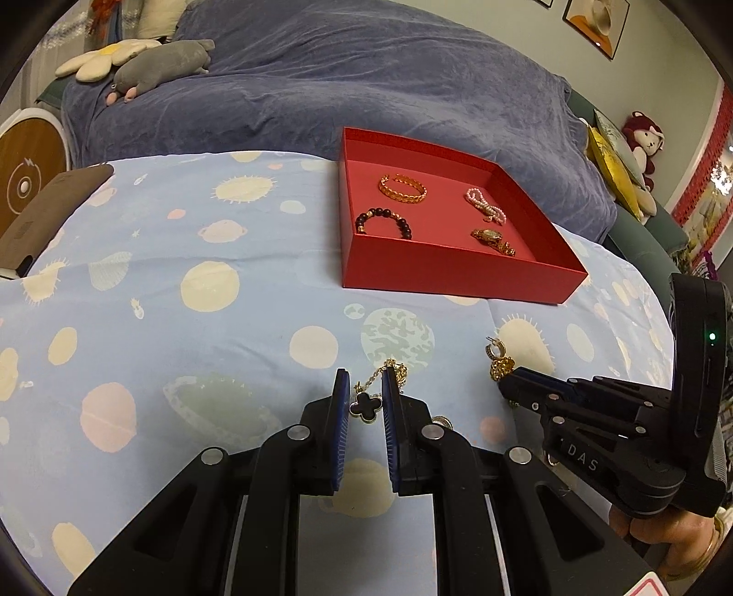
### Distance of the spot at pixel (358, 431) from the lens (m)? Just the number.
0.145

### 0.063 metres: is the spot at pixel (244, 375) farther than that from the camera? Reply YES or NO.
YES

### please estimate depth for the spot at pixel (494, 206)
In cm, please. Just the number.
32.8

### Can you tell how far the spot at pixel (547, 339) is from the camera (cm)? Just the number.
22.7

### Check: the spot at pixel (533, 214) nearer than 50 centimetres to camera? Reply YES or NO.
YES

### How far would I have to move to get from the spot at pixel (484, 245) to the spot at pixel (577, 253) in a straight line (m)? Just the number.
0.241

